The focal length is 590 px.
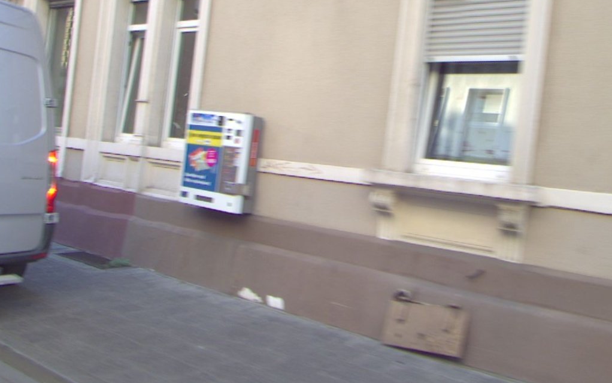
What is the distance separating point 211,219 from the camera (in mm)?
6876

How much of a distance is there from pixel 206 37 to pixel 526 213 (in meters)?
4.35

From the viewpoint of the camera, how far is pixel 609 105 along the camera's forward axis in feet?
13.9

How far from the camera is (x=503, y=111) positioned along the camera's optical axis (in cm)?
518

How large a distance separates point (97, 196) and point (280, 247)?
3.38m

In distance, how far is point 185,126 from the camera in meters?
8.30

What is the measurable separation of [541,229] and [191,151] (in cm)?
393

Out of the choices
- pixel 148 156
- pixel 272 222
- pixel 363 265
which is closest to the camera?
pixel 363 265

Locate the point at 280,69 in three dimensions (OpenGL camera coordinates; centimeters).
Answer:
(-26, 126, -640)

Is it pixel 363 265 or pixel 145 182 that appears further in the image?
pixel 145 182

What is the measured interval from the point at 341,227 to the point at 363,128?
0.95 m

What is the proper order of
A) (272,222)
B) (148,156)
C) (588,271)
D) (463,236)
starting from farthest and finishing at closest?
(148,156)
(272,222)
(463,236)
(588,271)

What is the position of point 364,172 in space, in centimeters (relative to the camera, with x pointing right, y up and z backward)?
(54, 16, -540)

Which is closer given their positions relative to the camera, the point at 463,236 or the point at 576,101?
the point at 576,101

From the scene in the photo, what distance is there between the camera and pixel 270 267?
611cm

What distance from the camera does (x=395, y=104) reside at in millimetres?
5414

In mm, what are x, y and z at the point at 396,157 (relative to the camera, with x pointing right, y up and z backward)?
(839, 307, -5442)

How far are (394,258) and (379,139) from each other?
3.55 ft

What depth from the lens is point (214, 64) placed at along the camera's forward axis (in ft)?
23.2

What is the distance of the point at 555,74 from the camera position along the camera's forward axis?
4508 mm

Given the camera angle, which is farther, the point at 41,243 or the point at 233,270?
the point at 233,270

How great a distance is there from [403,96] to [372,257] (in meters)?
1.47

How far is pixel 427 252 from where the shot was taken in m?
5.11
